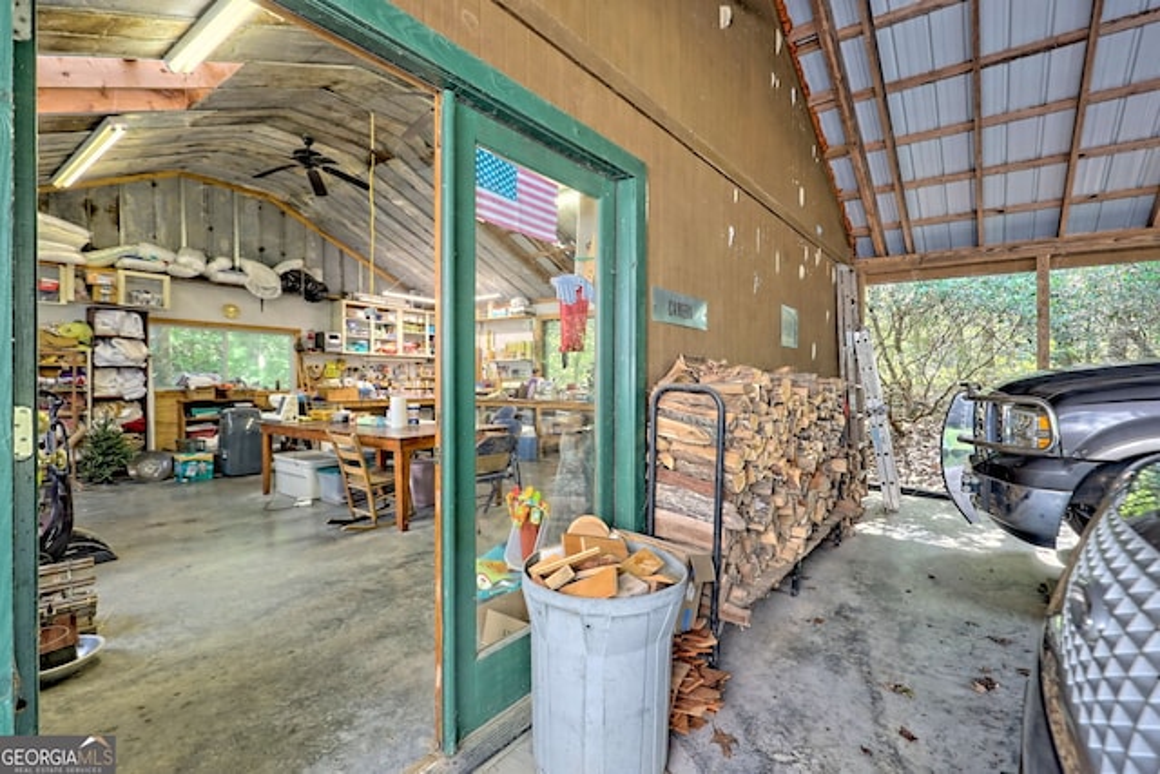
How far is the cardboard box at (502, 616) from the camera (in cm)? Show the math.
Endpoints: (477, 629), (527, 609)
Actual size ≈ 22.4 cm
Size in pixels = √((527 - 477)² + (629 - 609)²) = 54 px
Focal length ≈ 520 px
Depth = focal length · actual size / size in pixels = 520 · 22.4 / 54 = 215.7 cm
